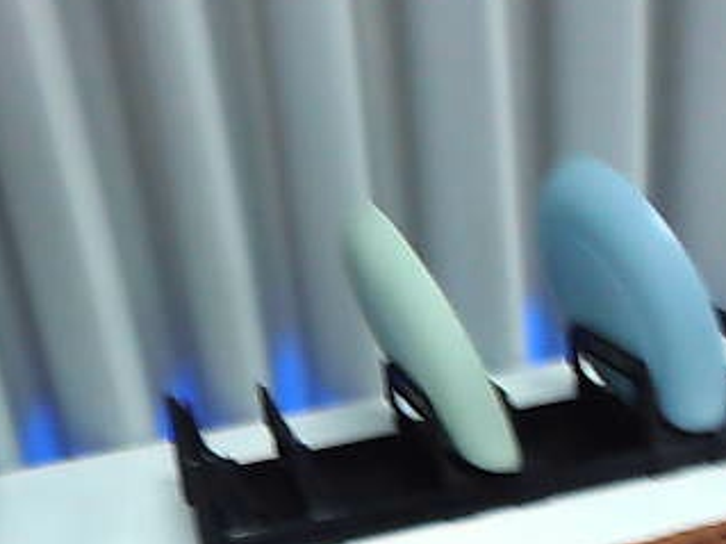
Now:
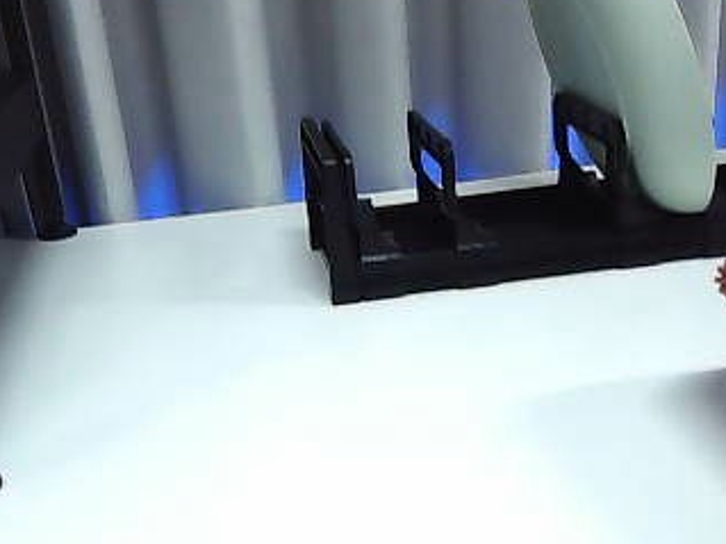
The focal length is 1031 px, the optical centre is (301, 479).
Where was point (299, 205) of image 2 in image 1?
[170, 449]
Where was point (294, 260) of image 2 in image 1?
[168, 516]
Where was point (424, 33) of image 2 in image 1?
[270, 285]
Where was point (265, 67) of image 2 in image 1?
[130, 327]
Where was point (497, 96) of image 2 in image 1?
[339, 335]
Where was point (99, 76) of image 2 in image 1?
out of view
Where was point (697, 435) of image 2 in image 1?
out of view
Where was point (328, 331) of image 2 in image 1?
out of view
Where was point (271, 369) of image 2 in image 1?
out of view
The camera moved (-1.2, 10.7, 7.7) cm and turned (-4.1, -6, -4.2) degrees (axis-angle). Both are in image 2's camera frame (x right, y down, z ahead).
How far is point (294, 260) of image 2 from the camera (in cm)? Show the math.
In image 1: (168, 516)
Lens distortion: small
With the camera's turn undone = (168, 516) rotated by (4.1, 6, 4.2) degrees = (277, 436)
Parallax in y = 436 - 260 = 176 px
Pixels from centre = 436 - 479 = -43 px
Depth = (focal length · move down - pixels from centre · move ahead) / parallax = (1031 · 10.7 - (-43) · 7.7) / 176 = (11031.7 - (-331.1)) / 176 = 11362.8 / 176 = 64.6 cm
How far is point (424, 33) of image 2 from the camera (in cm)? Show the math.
In image 1: (270, 285)
Lens distortion: small
With the camera's turn undone = (270, 285) rotated by (4.1, 6, 4.2) degrees = (396, 209)
Parallax in y = 209 - 33 = 176 px
Pixels from centre = 209 - 479 = -270 px
Depth = (focal length · move down - pixels from centre · move ahead) / parallax = (1031 · 10.7 - (-270) · 7.7) / 176 = (11031.7 - (-2079)) / 176 = 13110.7 / 176 = 74.5 cm
